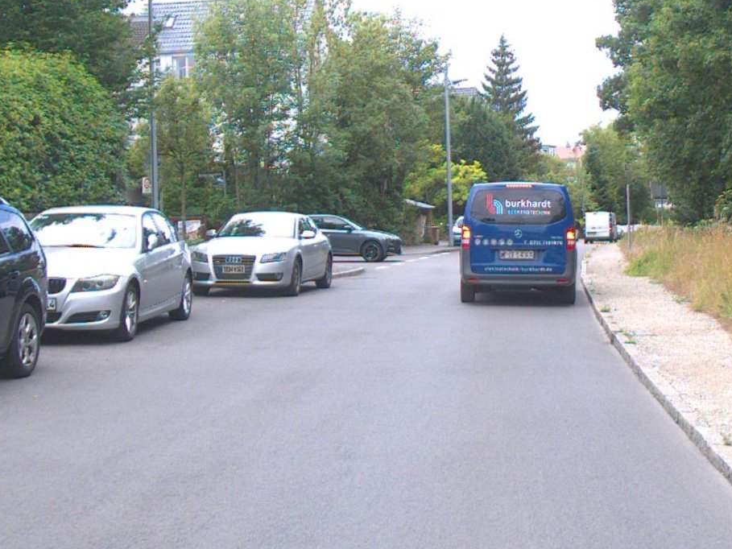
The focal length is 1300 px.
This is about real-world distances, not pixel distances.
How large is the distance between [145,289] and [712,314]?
7.36m

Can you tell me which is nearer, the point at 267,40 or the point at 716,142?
the point at 716,142

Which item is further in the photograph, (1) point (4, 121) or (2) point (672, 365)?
(1) point (4, 121)

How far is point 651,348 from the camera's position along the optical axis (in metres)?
13.4

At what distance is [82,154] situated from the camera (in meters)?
22.6

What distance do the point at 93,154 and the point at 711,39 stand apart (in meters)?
17.7

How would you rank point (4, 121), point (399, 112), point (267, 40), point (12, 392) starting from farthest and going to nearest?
point (399, 112), point (267, 40), point (4, 121), point (12, 392)

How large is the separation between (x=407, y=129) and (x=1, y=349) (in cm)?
4504

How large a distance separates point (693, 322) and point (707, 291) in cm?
186

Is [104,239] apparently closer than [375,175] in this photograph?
Yes

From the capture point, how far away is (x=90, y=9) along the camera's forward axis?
81.8 feet

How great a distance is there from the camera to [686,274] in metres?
21.9

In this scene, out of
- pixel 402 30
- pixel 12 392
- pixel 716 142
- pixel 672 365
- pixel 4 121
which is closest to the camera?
pixel 12 392

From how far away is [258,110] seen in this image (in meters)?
49.3

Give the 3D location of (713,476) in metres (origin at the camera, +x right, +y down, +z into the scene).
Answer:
(2.03, 1.12, 7.52)

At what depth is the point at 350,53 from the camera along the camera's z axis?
5180 centimetres

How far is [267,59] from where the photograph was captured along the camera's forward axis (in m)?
49.4

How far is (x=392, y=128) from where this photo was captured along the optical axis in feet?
176

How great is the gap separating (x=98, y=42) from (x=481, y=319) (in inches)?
413

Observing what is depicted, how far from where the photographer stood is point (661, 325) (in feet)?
51.3

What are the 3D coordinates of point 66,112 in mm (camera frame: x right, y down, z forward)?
(-5026, -2617, 22204)

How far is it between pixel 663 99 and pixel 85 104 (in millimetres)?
18965

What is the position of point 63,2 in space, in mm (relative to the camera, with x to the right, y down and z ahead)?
(-5590, -4800, 24308)
